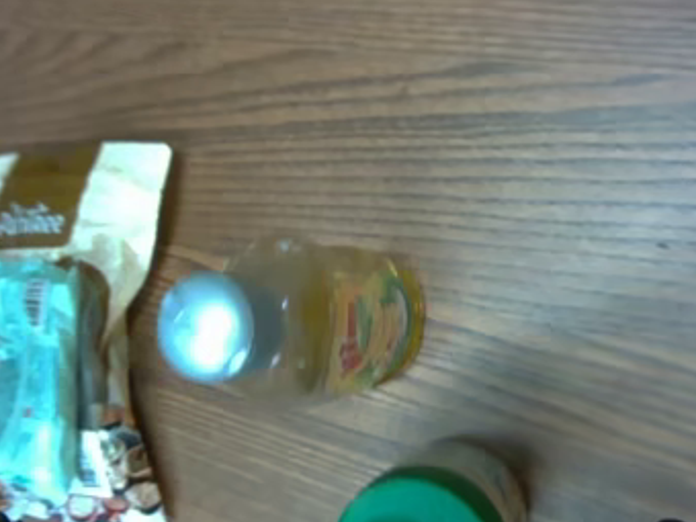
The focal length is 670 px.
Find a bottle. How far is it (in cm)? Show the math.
Location: (287, 328)
Edge pixels: (291, 238), (291, 396)
Span in pixels = 396 - 238 = 158 px
Physical span ≈ 5.3 cm
Distance from the camera = focal length * physical span / span in pixels = 670 * 5.3 / 158 = 22.5 cm
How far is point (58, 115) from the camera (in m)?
0.419
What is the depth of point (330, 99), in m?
0.351
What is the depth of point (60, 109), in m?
0.419
